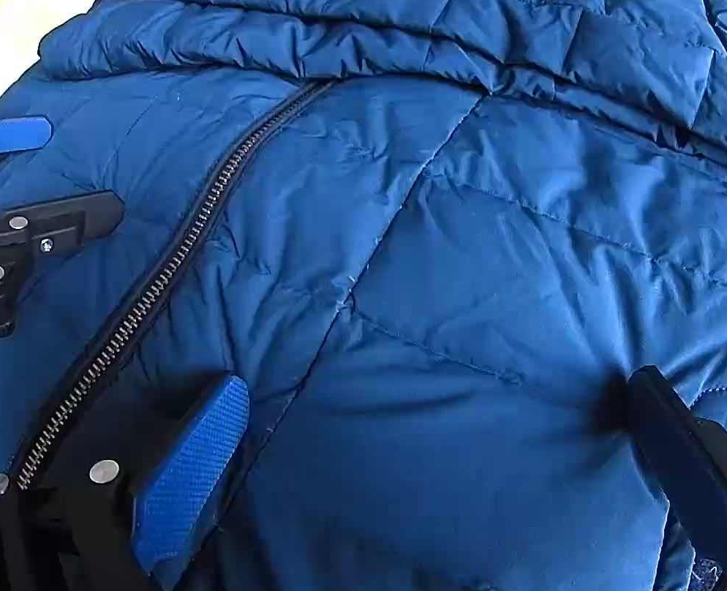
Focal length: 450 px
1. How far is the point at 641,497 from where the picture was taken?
Roughly 8.2 cm.
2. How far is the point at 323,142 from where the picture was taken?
Roughly 14.6 cm.
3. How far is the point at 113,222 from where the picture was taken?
Roughly 14.7 cm.
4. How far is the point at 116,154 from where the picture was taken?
Roughly 16.5 cm.
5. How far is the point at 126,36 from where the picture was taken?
Roughly 18.4 cm.
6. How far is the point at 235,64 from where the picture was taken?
Roughly 17.6 cm.
